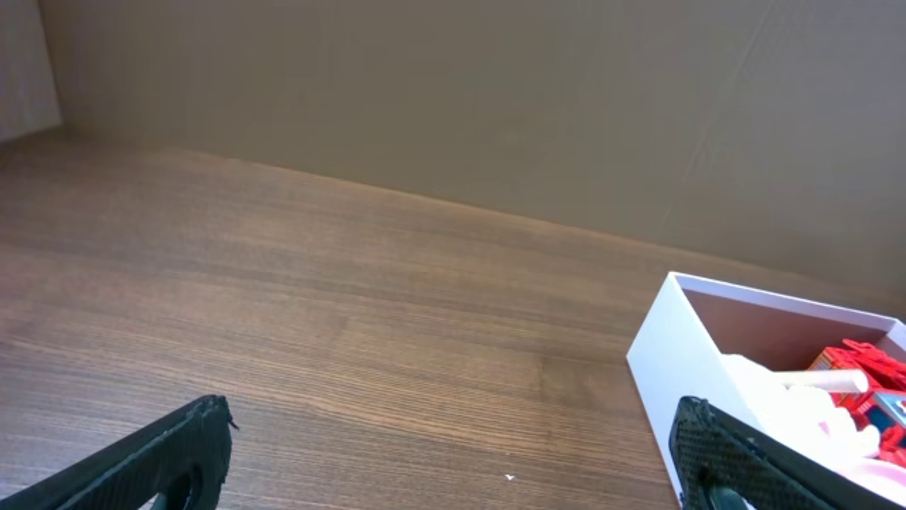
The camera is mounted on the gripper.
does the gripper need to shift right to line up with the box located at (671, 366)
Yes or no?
yes
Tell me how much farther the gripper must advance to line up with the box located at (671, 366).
18.8 centimeters
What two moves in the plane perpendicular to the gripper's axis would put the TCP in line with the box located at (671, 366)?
15.5 centimeters right, 14.2 centimeters down
